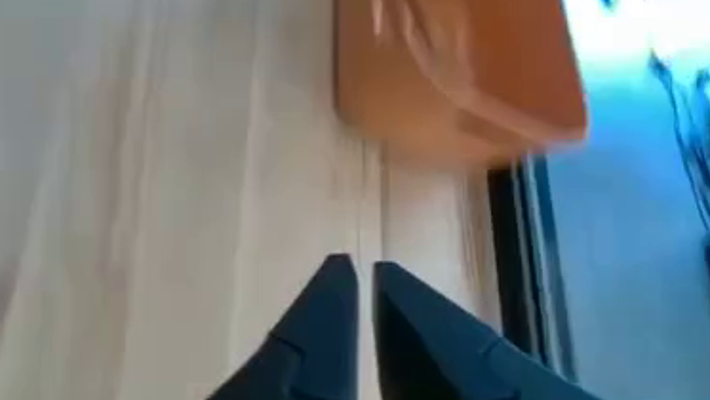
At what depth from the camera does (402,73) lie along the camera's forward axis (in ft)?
1.026

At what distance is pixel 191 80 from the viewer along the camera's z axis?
0.291 meters

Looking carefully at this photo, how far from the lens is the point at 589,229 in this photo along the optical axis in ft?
7.181

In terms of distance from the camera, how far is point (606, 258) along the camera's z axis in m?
2.204

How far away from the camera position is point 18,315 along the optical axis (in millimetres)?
217

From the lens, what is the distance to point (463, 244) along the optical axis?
1.254ft

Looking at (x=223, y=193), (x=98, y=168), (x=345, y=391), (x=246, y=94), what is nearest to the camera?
(x=345, y=391)

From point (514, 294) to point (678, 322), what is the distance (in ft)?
7.588

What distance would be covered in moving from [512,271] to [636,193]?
2.312 meters

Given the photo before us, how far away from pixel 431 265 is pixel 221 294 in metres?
0.135

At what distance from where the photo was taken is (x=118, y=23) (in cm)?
27.5

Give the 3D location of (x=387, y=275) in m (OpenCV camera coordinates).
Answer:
(0.005, 0.012, 0.098)

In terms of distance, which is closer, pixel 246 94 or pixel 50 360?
pixel 50 360

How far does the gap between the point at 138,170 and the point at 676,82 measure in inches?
127.16

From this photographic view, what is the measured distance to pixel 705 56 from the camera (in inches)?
129.05

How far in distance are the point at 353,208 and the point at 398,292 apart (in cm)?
24.5

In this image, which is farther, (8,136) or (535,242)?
(535,242)

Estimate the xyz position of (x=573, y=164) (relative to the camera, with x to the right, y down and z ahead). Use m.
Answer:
(0.781, -0.128, 2.257)

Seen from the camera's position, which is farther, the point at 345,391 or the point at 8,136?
the point at 8,136

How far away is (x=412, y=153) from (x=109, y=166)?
0.606ft

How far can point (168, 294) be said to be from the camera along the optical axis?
0.255m

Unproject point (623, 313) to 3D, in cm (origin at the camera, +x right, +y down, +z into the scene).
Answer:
(91.0, 38.4, 216.6)

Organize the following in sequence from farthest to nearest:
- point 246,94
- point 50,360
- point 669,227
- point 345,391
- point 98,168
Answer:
point 669,227
point 246,94
point 98,168
point 50,360
point 345,391
